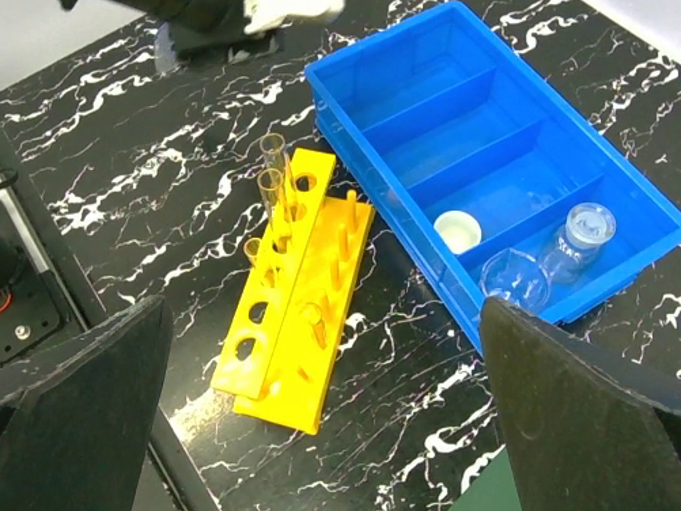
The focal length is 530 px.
Q1. depth check: the surface at (472, 411) beyond the surface at (441, 200)?
1: Yes 2: No
A1. 2

Q2. dist the surface at (432, 65) to the surface at (634, 465)?
1: 23.6 centimetres 2: 14.5 centimetres 3: 38.2 centimetres 4: 62.0 centimetres
A2. 4

Q3. How far back from the lens is the surface at (432, 65)?
1: 376.5 centimetres 2: 63.5 centimetres 3: 115.0 centimetres 4: 208.1 centimetres
A3. 2

Q4. Quick one: the surface at (435, 249) nearer the lens than the surface at (329, 150)?
1: No 2: Yes
A4. 2

Q5. What distance is there between the surface at (441, 200) and the surface at (435, 249)?
1: 12.9 centimetres 2: 8.2 centimetres
A5. 1

Q6. Can you tell how far the surface at (634, 465) is from the camera?
1: 12.0 centimetres 2: 7.7 centimetres 3: 4.9 centimetres
A6. 2

Q7. How distant is the surface at (472, 411) from the surface at (359, 195)?
1: 39.3 centimetres 2: 99.1 centimetres 3: 62.4 centimetres 4: 24.8 centimetres
A7. 4

Q8. Can you tell how far the surface at (359, 195) is from the camera?
1: 36.7 centimetres 2: 91.6 centimetres 3: 58.0 centimetres 4: 144.8 centimetres
A8. 3

